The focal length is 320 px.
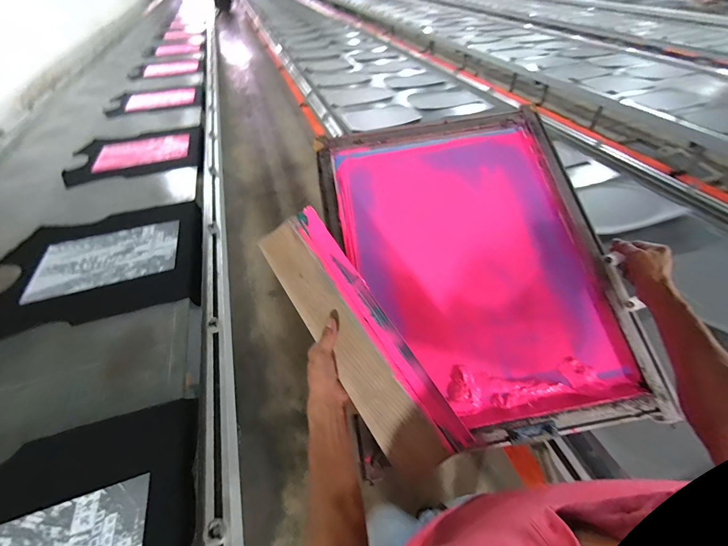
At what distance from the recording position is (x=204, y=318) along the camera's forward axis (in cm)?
95.4

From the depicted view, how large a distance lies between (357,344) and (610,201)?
4.422 ft

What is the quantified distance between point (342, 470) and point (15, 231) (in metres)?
1.660

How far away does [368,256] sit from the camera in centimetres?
68.0

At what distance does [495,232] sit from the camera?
2.256ft

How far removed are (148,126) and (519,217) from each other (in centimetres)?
230.0

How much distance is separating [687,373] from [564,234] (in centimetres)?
31.3

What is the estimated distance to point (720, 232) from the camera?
42.75 inches

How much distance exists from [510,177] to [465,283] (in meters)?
0.292

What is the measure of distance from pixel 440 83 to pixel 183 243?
6.994 feet

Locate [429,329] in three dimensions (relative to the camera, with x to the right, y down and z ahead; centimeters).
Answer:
(12.9, 11.2, 62.6)

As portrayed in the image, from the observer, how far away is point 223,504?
61.7 cm

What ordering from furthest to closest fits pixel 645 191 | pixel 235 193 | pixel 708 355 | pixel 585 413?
1. pixel 235 193
2. pixel 645 191
3. pixel 585 413
4. pixel 708 355

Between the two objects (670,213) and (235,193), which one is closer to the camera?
(670,213)

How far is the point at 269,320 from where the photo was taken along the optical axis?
5.841ft

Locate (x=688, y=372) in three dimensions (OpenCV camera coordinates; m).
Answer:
(0.454, 0.139, 0.442)

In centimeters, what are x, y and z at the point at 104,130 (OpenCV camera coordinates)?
(-158.1, -86.8, 192.7)

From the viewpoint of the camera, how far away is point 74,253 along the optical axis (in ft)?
3.852

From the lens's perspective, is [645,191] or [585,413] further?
[645,191]

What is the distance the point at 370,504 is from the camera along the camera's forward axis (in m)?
1.139

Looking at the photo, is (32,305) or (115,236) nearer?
(32,305)

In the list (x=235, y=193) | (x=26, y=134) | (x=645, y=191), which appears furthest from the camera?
(x=235, y=193)

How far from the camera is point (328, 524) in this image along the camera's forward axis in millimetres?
369
